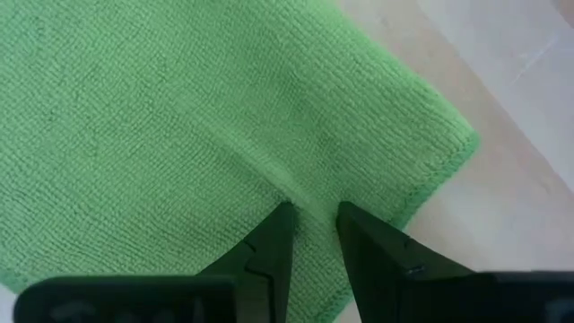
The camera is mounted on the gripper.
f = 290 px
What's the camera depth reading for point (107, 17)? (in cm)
10.7 centimetres

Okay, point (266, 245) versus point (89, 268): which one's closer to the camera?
Point (266, 245)

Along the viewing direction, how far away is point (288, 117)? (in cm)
11.0 centimetres

